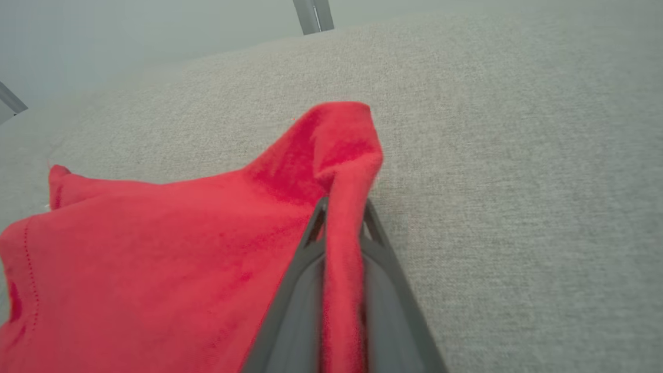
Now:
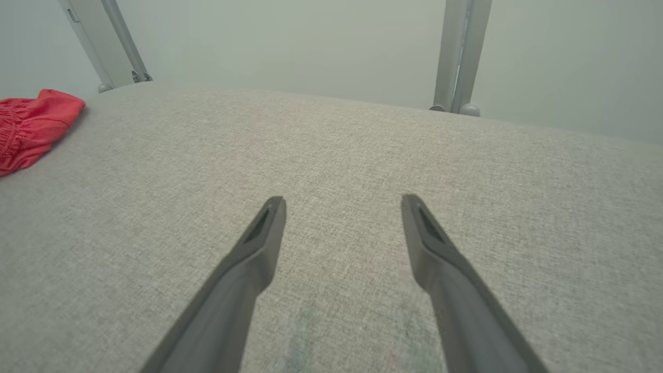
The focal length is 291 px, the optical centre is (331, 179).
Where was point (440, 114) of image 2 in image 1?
[281, 29]
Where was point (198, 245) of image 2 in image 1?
[107, 167]
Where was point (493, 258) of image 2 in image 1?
[298, 90]
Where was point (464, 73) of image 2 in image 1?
out of view
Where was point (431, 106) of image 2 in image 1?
[303, 36]
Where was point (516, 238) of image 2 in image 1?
[313, 76]
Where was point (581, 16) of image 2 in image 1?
out of view
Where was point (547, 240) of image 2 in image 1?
[332, 69]
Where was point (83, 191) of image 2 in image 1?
[8, 185]
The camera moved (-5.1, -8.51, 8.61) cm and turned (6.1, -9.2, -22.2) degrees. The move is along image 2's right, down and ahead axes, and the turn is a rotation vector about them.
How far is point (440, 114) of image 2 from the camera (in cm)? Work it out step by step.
Same point in image 1: (281, 29)
Lens distortion: small
Without the rotation = (281, 29) rotated by (-6.1, 9.2, 22.2) degrees = (380, 67)
Shift in x = 380 - 440 = -60 px
Pixels from centre = 380 - 331 = 49 px
Depth = (focal length * move right - pixels from centre * move ahead) / shift = (291 * (-5.1) - 49 * 8.61) / (-60) = (-1484.1 - 421.89) / (-60) = -1905.99 / (-60) = 31.8 cm
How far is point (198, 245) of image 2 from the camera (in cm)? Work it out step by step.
Same point in image 1: (107, 167)
Lens distortion: small
Without the rotation = (107, 167) rotated by (-6.1, 9.2, 22.2) degrees = (188, 130)
Shift in y = 130 - 245 = -115 px
Pixels from centre = 130 - 179 = -49 px
Depth = (focal length * move down - pixels from centre * move ahead) / shift = (291 * (-8.51) - (-49) * 8.61) / (-115) = (-2476.41 - (-421.89)) / (-115) = -2054.52 / (-115) = 17.9 cm
